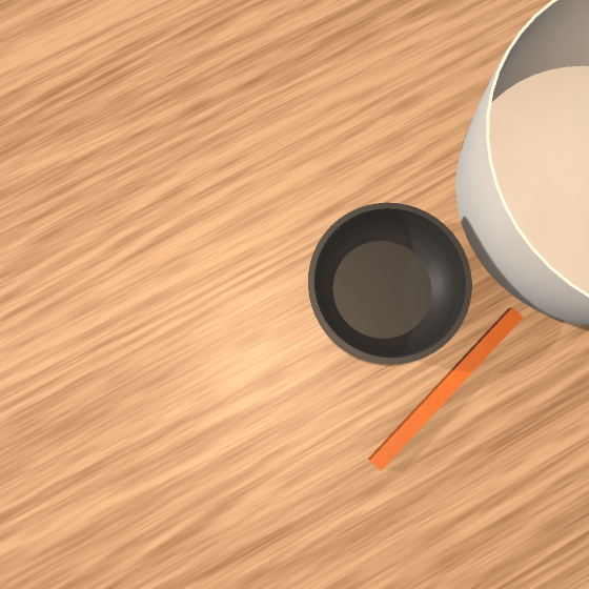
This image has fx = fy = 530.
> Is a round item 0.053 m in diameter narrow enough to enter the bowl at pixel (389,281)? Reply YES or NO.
YES
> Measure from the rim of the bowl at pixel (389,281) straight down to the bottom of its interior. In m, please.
0.025
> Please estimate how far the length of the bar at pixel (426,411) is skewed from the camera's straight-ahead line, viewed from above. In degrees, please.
46
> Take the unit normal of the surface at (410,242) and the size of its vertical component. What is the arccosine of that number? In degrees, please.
44
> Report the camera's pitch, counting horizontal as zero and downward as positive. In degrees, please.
82
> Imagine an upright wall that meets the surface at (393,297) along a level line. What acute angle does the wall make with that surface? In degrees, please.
90
